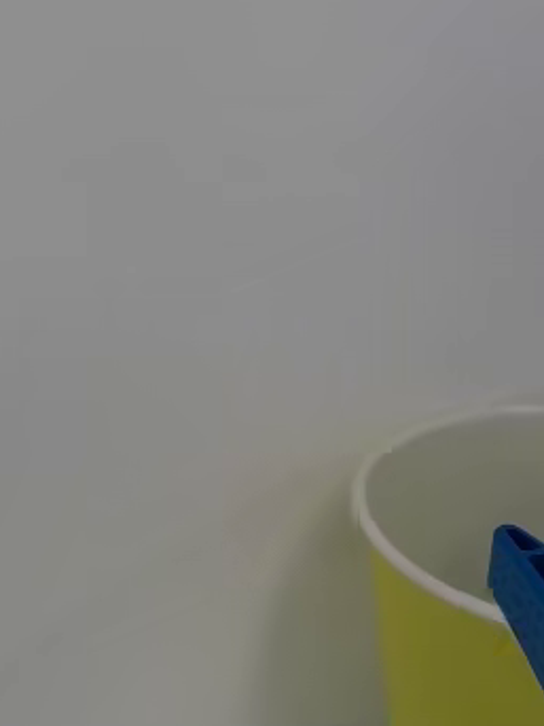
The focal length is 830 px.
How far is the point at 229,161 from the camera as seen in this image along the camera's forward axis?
40.7 centimetres

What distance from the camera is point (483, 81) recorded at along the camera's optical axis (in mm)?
425

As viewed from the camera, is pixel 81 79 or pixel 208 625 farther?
pixel 208 625

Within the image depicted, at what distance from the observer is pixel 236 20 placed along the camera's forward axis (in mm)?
387

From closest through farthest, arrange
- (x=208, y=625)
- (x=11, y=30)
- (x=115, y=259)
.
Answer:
1. (x=11, y=30)
2. (x=115, y=259)
3. (x=208, y=625)

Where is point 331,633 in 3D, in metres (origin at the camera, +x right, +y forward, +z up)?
(0.035, 0.516, -0.163)

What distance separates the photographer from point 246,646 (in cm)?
50.7

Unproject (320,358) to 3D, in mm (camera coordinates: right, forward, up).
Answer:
(25, 451, 3)

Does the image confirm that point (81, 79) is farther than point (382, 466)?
No

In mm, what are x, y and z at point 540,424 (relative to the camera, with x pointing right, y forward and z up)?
(148, 482, -33)

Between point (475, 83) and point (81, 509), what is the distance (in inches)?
11.97

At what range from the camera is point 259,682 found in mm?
518

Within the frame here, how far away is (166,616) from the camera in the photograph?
0.488m

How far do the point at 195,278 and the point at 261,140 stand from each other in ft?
0.249

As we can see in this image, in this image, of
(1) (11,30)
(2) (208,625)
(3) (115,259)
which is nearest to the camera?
(1) (11,30)

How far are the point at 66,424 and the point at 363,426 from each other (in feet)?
0.534

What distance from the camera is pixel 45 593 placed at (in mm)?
466

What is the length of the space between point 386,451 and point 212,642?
0.162 metres

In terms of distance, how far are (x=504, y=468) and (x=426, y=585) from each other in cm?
16.9

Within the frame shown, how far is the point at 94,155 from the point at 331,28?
0.130m

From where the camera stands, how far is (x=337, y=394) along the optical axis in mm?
461

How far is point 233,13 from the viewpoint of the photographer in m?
0.386

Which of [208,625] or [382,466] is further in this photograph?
[208,625]
